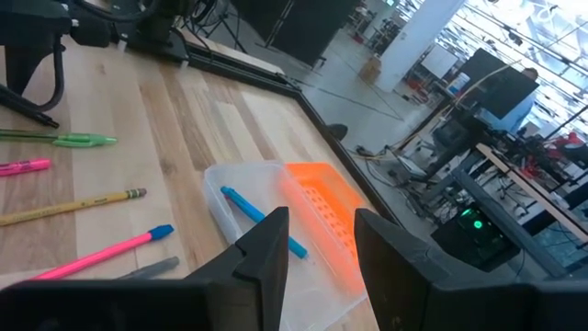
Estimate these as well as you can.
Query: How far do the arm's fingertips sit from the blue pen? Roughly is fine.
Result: roughly 27 cm
